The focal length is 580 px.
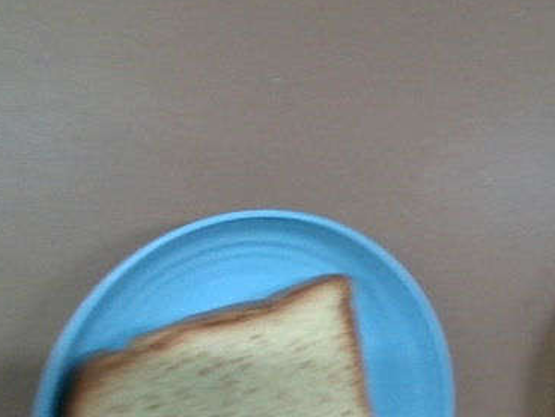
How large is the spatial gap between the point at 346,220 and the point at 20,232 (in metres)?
0.158

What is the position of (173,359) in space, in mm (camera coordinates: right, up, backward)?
(-45, -66, -253)

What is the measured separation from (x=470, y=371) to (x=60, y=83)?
0.872 feet

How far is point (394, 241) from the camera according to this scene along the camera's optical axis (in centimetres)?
32.1

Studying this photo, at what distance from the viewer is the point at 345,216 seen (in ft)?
1.024

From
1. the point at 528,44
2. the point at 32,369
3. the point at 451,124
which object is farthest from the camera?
the point at 528,44

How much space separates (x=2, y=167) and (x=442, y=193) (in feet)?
0.742

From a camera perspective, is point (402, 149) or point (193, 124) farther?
point (402, 149)

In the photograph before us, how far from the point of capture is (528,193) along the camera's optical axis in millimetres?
354

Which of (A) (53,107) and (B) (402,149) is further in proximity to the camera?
(B) (402,149)

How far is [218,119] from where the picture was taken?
0.961 ft

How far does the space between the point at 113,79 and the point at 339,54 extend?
11.7 centimetres

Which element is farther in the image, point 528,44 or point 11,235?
point 528,44

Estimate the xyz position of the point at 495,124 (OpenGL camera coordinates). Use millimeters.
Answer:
(131, 50, -349)

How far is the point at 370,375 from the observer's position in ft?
0.986

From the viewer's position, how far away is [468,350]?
33.3cm

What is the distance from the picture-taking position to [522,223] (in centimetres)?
35.1

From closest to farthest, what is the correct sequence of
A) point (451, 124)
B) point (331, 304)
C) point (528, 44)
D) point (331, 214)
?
1. point (331, 304)
2. point (331, 214)
3. point (451, 124)
4. point (528, 44)

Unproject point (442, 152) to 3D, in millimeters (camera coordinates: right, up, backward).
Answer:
(95, 31, -335)

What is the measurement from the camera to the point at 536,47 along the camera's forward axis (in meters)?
0.362

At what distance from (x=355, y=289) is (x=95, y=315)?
129 mm

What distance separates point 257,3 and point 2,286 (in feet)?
0.594

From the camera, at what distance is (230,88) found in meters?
0.296
